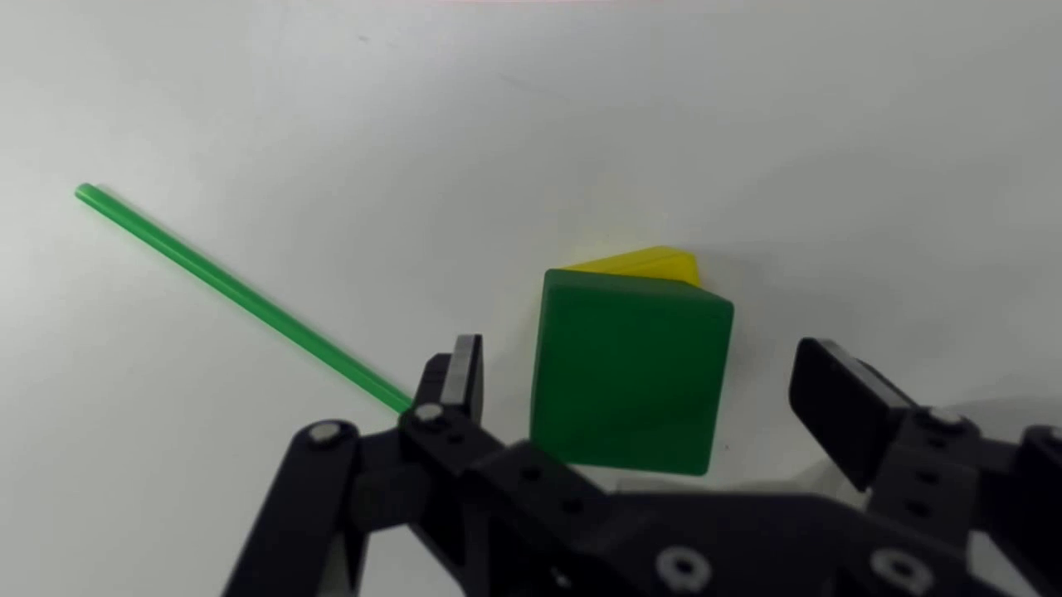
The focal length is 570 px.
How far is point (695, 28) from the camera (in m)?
0.234
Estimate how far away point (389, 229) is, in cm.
24.8
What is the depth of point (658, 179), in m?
0.243
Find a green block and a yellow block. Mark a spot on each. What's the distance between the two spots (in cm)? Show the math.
Green block: pixel (630, 373), depth ≈ 18.0 cm
Yellow block: pixel (643, 264), depth ≈ 21.5 cm
Offset across the image ≈ 3.8 cm
Depth offset = 21.5 - 18.0 = 3.5 cm
Total distance = sqrt(offset across the image^2 + depth offset^2) = sqrt(3.8^2 + 3.5^2) = 5.2 cm
